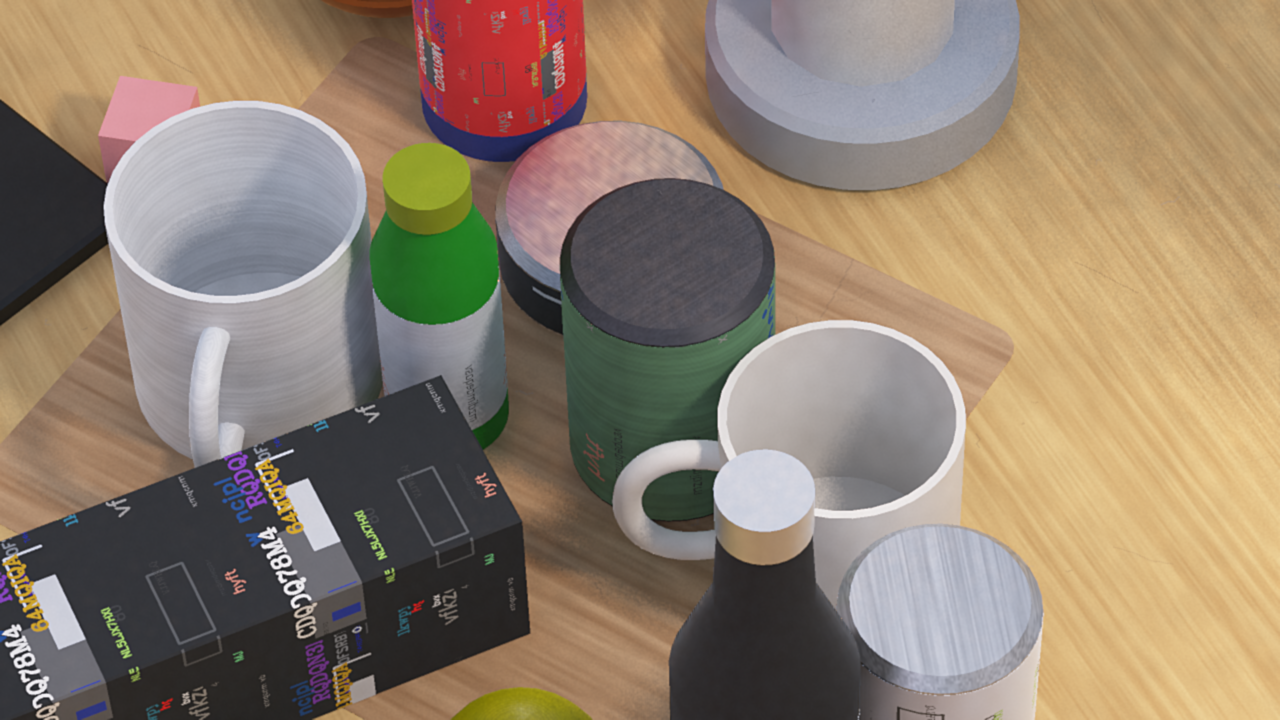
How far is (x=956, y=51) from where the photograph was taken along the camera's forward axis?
5.632 feet

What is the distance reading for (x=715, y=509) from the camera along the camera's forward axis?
53.29 inches

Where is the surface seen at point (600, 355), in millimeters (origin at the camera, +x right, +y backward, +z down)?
(-14, -1561, -2)

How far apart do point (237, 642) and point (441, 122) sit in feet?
0.92

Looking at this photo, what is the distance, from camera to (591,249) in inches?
61.62

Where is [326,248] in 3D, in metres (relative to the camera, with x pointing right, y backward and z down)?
(-0.115, -1.674, -0.041)

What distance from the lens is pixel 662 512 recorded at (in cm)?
162.0

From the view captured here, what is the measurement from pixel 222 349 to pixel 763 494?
0.29m

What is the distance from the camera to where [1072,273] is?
1.70 m

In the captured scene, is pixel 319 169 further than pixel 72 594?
Yes

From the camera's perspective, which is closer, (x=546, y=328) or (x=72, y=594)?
(x=72, y=594)

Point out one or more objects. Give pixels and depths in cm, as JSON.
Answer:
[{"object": "mug", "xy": [238, 236], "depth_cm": 168.0}]

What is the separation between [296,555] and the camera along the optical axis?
1540 mm

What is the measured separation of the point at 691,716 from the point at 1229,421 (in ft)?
1.05

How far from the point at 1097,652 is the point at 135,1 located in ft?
1.55

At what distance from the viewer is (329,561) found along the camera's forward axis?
1.54 meters

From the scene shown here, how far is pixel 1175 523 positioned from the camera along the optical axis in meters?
1.62

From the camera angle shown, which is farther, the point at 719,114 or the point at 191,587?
the point at 719,114
